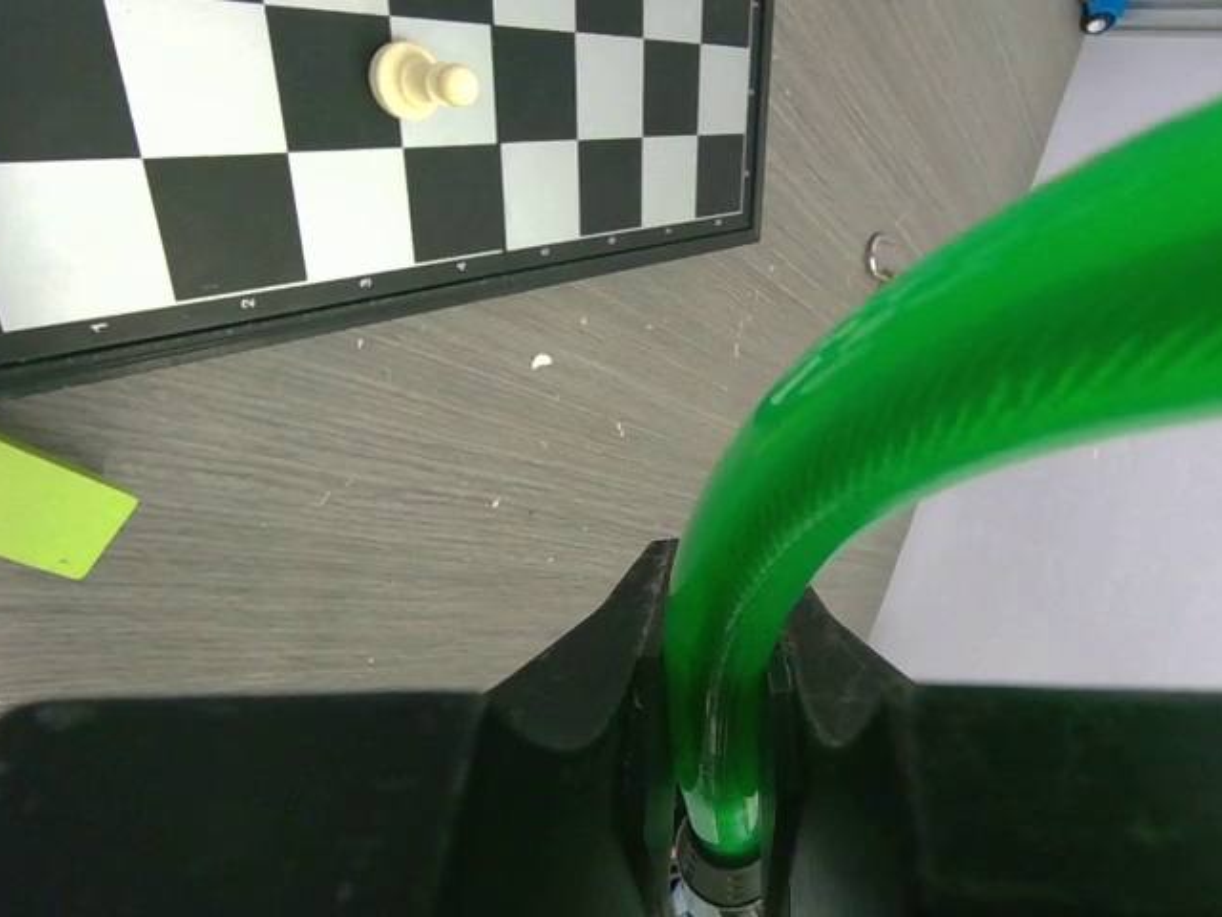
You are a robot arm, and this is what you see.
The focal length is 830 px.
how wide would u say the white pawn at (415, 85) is 1.8 centimeters
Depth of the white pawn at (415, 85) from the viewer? 23.3 centimeters
